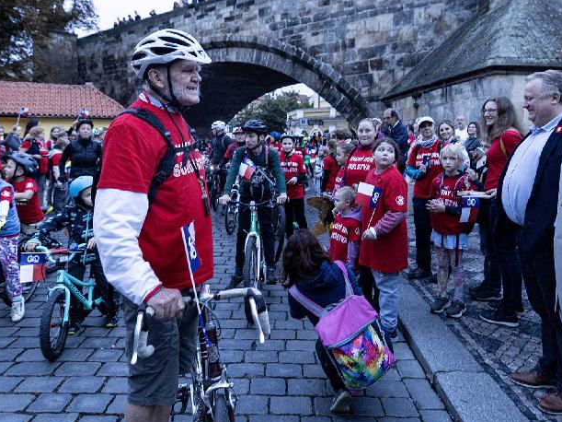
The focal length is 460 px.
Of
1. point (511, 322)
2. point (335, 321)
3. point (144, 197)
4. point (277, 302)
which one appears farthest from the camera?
point (277, 302)

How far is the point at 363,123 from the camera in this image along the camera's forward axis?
4.76 m

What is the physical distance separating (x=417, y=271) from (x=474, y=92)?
13.5ft

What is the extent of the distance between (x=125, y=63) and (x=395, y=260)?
21583 mm

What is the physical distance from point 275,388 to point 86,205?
2516mm

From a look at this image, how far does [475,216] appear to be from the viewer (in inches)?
180

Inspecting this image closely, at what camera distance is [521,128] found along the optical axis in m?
8.06

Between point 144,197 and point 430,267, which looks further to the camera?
point 430,267

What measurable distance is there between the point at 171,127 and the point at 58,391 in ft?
7.32

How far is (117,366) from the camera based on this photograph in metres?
3.58

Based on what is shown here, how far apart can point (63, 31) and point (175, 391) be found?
2663 cm

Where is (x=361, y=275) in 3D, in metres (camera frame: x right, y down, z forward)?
(0.72, 0.57, 4.22)

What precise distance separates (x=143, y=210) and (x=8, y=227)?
342 cm

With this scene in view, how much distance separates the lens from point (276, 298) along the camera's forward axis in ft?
17.1

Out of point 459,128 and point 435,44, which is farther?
point 435,44

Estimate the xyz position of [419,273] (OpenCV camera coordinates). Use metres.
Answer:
(1.66, 0.73, 5.65)

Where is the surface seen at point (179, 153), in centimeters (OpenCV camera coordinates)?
(-44, -25, 199)

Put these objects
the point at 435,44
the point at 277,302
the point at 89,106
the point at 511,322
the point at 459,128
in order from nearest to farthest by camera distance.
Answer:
the point at 511,322
the point at 277,302
the point at 459,128
the point at 435,44
the point at 89,106

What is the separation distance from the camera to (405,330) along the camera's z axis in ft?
13.6

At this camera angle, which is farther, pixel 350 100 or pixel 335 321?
pixel 350 100

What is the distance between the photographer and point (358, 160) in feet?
16.1

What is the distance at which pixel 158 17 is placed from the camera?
64.3ft

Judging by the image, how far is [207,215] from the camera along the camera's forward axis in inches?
87.7
